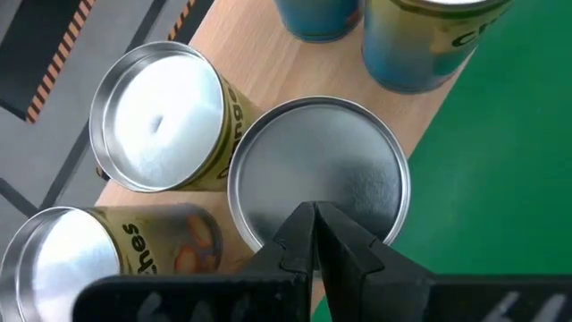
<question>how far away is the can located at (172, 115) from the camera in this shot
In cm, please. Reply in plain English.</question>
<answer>The can located at (172, 115) sits 12.5 centimeters from the camera.</answer>
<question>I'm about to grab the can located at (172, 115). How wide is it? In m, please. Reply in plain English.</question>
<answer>Edge to edge, the can located at (172, 115) spans 0.069 meters.</answer>
